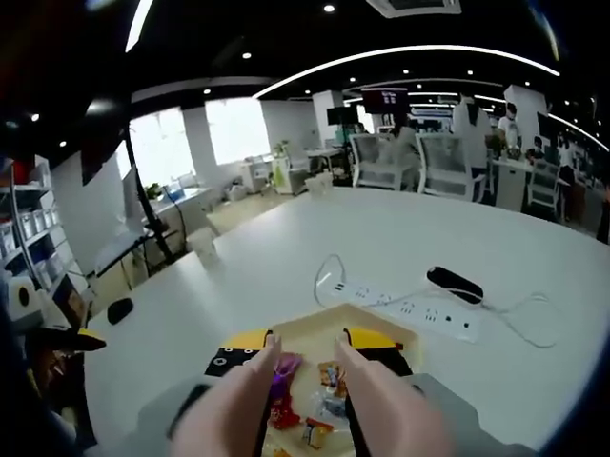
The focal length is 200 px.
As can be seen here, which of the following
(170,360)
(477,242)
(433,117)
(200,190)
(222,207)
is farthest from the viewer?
(433,117)

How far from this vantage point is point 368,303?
0.304 metres

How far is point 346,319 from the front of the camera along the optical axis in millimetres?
266

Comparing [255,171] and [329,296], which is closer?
[329,296]

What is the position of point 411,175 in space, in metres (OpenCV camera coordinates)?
(1.000, -0.589, 1.730)

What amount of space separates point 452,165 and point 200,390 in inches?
68.21

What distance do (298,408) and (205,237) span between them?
0.458 metres

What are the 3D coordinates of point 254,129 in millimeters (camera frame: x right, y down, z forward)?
(-1489, -2911, 4800)

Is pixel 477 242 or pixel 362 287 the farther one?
pixel 477 242

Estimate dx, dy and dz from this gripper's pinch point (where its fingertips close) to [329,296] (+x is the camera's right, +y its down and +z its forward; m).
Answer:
(0.024, 0.050, 0.209)

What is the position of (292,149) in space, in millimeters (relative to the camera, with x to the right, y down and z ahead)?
(-310, -1620, 3510)

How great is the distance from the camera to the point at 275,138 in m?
5.293

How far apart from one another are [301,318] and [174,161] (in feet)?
15.454

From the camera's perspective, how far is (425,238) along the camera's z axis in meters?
0.436

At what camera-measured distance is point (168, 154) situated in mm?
3347

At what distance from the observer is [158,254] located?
7.097 ft

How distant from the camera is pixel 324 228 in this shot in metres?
0.574

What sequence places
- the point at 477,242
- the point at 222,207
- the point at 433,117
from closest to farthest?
the point at 477,242
the point at 222,207
the point at 433,117

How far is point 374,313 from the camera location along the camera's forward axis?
0.807 feet

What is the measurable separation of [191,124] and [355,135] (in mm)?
4010

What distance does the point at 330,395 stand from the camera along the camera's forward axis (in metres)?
0.168

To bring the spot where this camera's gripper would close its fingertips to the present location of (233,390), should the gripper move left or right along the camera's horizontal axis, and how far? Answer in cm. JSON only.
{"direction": "left", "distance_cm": 3.5}

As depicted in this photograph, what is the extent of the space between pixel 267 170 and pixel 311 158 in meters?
1.239

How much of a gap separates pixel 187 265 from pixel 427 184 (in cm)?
174.7

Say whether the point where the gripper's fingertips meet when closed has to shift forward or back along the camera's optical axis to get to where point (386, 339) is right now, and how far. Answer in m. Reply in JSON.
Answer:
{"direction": "back", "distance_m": 0.039}

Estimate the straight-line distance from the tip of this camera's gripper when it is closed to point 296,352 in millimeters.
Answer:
152

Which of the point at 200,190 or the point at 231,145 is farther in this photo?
the point at 231,145
